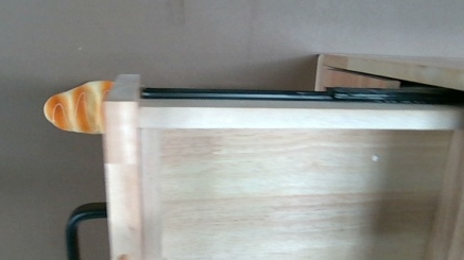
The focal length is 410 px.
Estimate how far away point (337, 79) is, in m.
0.49
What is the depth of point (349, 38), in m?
0.53
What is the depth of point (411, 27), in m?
0.54
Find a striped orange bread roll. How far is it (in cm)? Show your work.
Pixel: (75, 109)
Edge pixels: (73, 131), (79, 86)
Apparent span = √((79 - 73)² + (131 - 86)²) = 45 px
Real span ≈ 5.2 cm
Distance from the camera = focal length · real span / apparent span = 410 · 5.2 / 45 = 47.4 cm
